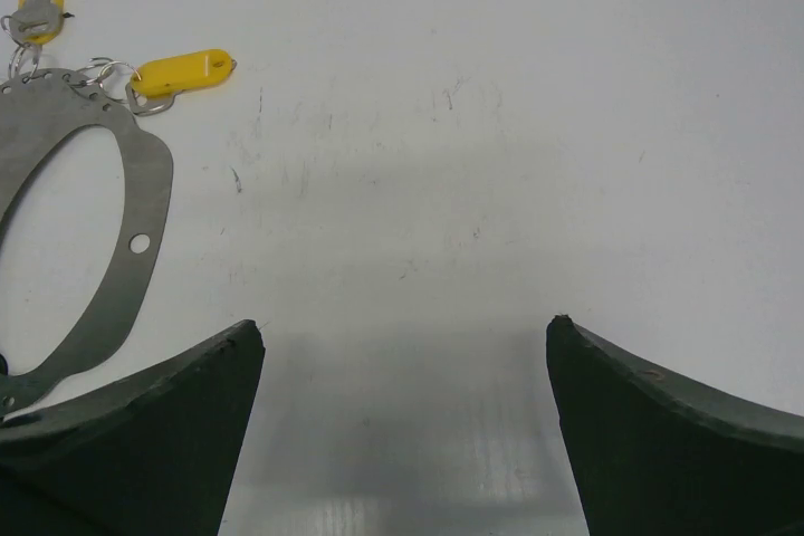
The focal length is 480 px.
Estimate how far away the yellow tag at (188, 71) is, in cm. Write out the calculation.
Real size ≈ 4.9 cm
Edges: (132, 84), (234, 62)
Apparent size = sqrt((234 - 132)^2 + (84 - 62)^2) = 104 px
Distance = focal length * real size / apparent size = 480 * 4.9 / 104 = 22.6 cm
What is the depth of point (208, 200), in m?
0.208
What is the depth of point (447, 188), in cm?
20.4
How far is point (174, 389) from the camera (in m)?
0.093
